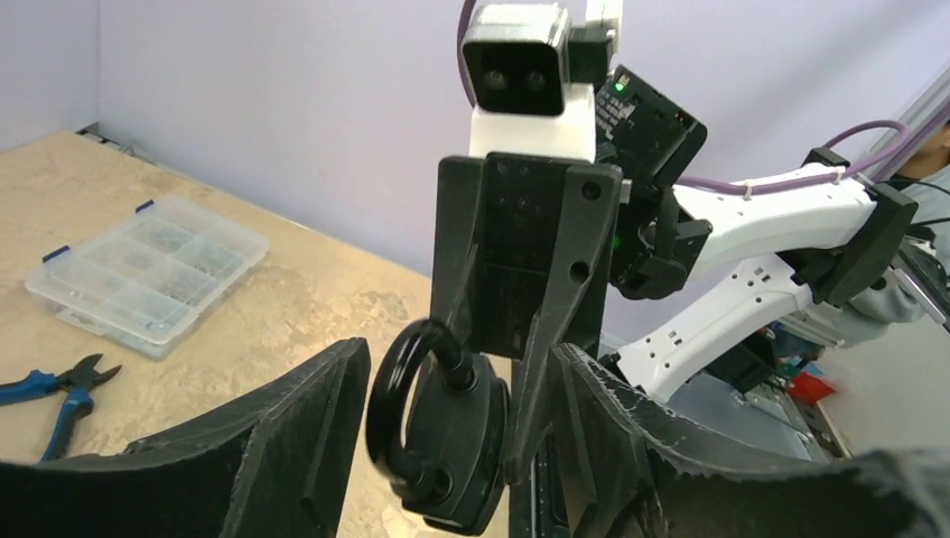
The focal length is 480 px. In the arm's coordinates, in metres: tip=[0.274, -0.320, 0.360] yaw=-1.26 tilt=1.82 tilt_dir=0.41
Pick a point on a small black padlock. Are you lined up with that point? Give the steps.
Small black padlock: at (444, 470)
Spot straight below the gripper: (450, 364)
Gap right in the image ≈ 0.007 m
Gap up in the image ≈ -0.022 m
Image right, in the arm's axes = (cos(yaw), sin(yaw)) = (cos(-1.26), sin(-1.26)) = (0.306, -0.952)
Image up, in the arm's axes = (-sin(yaw), cos(yaw)) = (0.952, 0.306)
Move = gap right × image right + gap up × image up = 0.007 × (0.306, -0.952) + (-0.022) × (0.952, 0.306) = (-0.019, -0.013) m
Target = tip + move = (0.274, -0.320) + (-0.019, -0.013) = (0.255, -0.333) m
Length of the move = √((-0.019)² + (-0.013)²) = 0.023 m
Lined up (within 0.02 m)? 0.023 ≥ 0.02, so no
